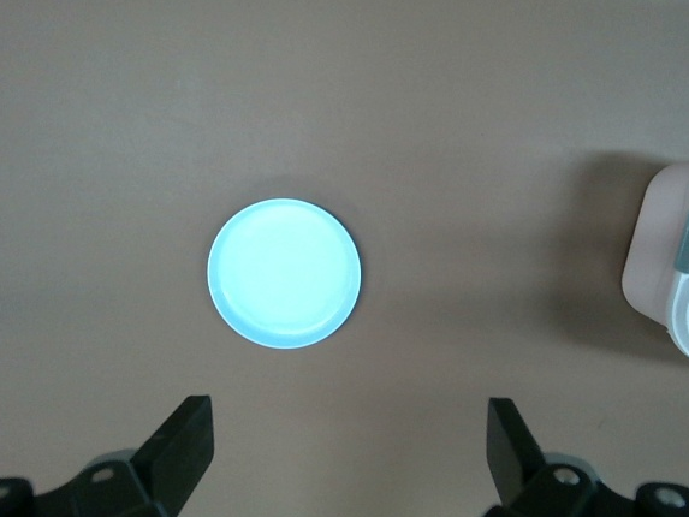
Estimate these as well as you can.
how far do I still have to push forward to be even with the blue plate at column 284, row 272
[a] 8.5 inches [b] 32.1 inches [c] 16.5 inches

c

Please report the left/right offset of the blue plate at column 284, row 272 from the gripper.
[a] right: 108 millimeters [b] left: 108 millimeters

b

